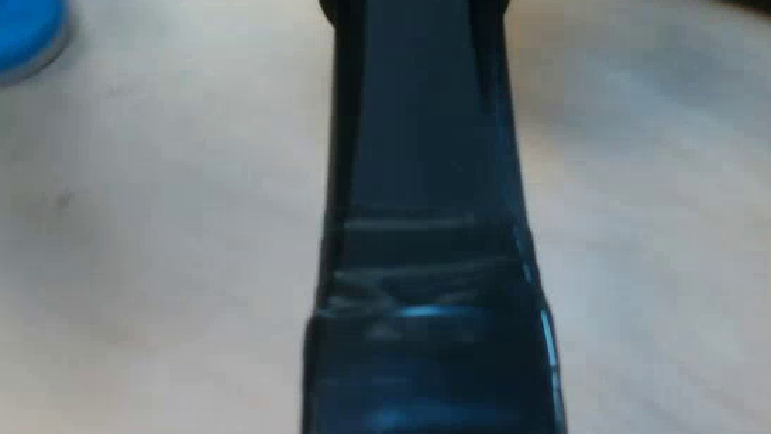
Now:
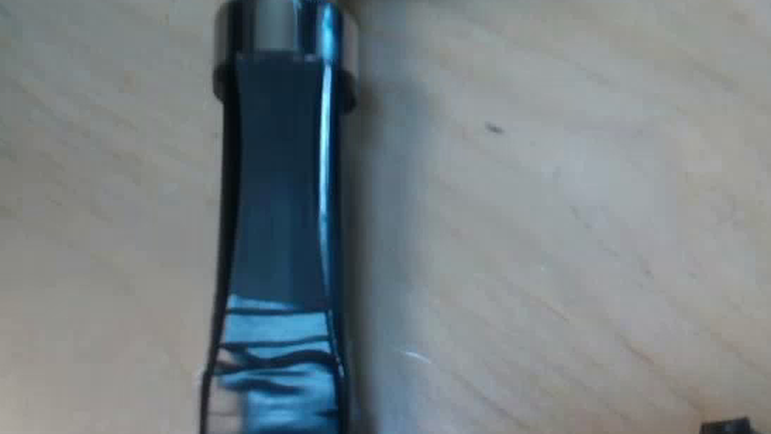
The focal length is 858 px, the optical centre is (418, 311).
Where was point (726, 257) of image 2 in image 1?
[710, 355]
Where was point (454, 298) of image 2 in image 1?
hidden
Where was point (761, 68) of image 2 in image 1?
[712, 213]
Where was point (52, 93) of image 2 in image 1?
[178, 282]
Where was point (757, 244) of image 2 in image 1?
[731, 344]
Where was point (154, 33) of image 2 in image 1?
[252, 230]
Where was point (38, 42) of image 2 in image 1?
[164, 245]
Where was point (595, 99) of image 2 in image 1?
[592, 247]
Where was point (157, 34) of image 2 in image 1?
[254, 231]
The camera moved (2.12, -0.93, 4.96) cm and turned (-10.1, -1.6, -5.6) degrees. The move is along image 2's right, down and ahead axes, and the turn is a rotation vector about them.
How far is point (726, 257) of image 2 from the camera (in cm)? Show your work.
Same point in image 1: (710, 355)
Lens distortion: small
Corrected for the turn = (710, 355) rotated by (10.1, 1.6, 5.6) degrees = (740, 233)
Disparity in y = 233 - 257 = -24 px
Pixels from centre = 233 - 311 = -78 px
Depth = (focal length × move down - pixels from centre × move ahead) / disparity = (858 × (-0.93) - (-78) × 4.96) / (-24) = (-797.94 - (-386.88)) / (-24) = -411.06 / (-24) = 17.1 cm
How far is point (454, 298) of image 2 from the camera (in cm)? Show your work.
Same point in image 1: hidden, so can't triangulate
Depth ≈ 17.3 cm
